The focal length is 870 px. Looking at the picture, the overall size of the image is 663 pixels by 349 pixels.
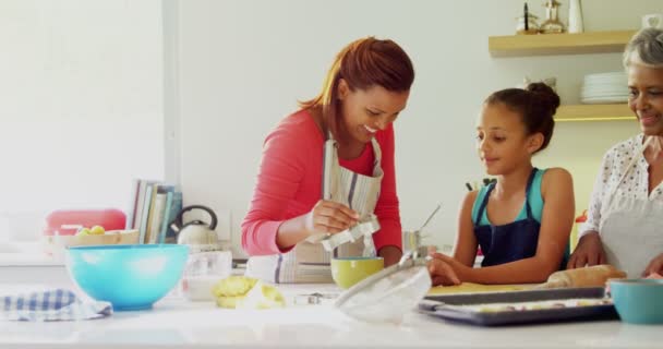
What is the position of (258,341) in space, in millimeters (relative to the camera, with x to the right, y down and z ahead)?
(-92, 212, 1099)

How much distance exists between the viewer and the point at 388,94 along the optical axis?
208 cm

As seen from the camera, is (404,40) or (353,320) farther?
(404,40)

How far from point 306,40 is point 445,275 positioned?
2157 millimetres

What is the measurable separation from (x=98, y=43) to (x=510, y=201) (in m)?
2.40

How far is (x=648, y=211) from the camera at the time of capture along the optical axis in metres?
2.26

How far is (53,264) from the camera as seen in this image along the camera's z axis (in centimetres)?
350

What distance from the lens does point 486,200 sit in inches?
91.0

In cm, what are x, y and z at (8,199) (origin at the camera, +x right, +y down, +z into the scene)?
(-150, 11, 400)

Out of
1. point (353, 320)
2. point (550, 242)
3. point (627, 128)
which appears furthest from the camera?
point (627, 128)

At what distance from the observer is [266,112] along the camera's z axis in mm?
3760

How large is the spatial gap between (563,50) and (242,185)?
1456 mm

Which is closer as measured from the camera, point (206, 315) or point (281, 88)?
point (206, 315)

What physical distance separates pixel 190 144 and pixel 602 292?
106 inches

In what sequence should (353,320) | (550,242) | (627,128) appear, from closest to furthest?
(353,320) < (550,242) < (627,128)

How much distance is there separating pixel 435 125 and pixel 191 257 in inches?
85.8

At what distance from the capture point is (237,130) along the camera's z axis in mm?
3783

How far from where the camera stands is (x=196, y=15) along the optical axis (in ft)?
12.5

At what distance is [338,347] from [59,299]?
557 mm

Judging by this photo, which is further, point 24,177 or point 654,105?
point 24,177

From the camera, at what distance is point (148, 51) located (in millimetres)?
3955

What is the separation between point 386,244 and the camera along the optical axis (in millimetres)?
2305

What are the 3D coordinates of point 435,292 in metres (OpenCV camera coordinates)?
(0.20, 0.22, 1.64)
